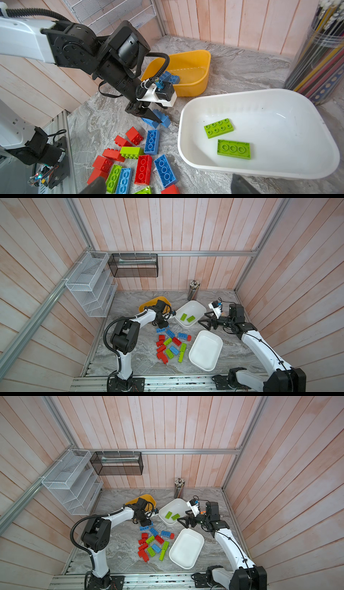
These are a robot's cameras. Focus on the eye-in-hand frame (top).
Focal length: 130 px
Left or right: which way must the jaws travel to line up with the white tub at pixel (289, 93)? Right
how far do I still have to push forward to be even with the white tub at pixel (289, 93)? 17.8 cm
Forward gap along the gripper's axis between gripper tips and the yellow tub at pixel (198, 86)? 30.5 cm
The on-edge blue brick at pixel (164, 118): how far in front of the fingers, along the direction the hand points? 26.3 cm
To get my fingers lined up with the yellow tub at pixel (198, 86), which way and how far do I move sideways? Right by 9.9 cm
